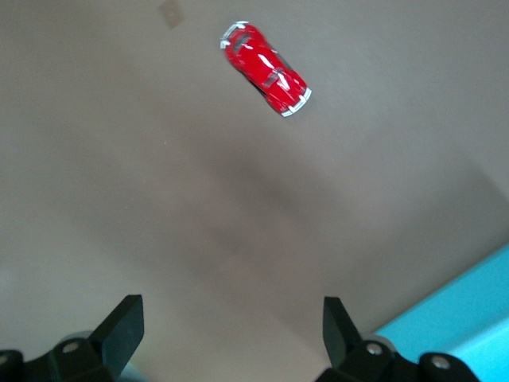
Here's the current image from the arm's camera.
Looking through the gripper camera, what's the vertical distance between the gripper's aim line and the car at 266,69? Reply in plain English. The tool-frame vertical offset from the gripper line to the car at 266,69 comes out to 173 millimeters up.
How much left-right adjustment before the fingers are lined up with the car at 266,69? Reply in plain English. The lateral move that lines the hand up with the car at 266,69 is 24 millimeters right.
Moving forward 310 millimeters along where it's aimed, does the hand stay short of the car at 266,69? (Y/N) N
